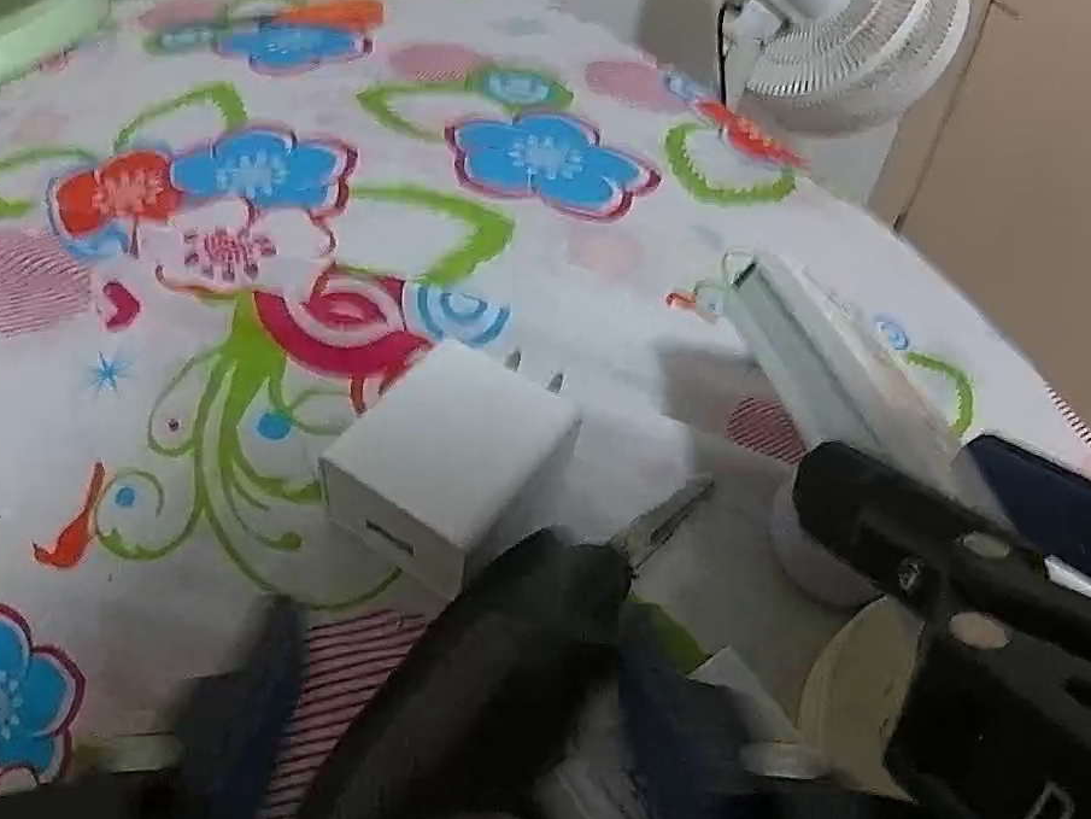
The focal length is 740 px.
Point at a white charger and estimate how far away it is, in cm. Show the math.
Location: (445, 452)
Edges: (375, 403), (515, 511)
Span in pixels = sqrt((515 - 375)**2 + (511 - 403)**2) = 177 px
Actual span ~ 3.8 cm
Distance = focal length * actual span / span in pixels = 740 * 3.8 / 177 = 15.9 cm
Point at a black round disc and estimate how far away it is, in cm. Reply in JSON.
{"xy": [457, 701], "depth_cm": 10.3}
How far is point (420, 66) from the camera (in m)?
0.33
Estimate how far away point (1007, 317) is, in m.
0.94
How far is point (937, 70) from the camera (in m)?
0.50
